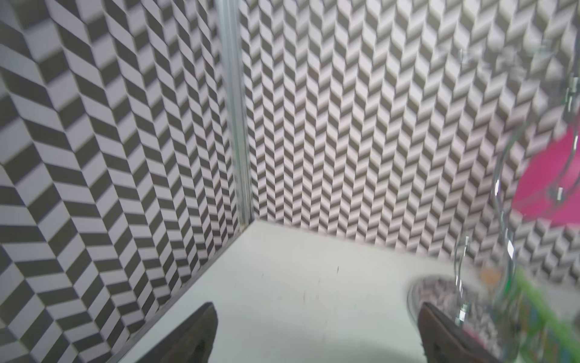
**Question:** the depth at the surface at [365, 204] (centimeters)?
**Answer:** approx. 48.8 centimeters

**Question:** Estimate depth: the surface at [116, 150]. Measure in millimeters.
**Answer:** approx. 254 millimeters

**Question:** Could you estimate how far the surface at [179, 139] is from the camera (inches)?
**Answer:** approx. 13.5 inches

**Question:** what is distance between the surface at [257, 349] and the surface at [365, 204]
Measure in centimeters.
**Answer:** approx. 34.7 centimeters

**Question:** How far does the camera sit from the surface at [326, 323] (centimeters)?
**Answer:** approx. 30.8 centimeters

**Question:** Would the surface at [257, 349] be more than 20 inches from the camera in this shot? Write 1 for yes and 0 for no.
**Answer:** 0

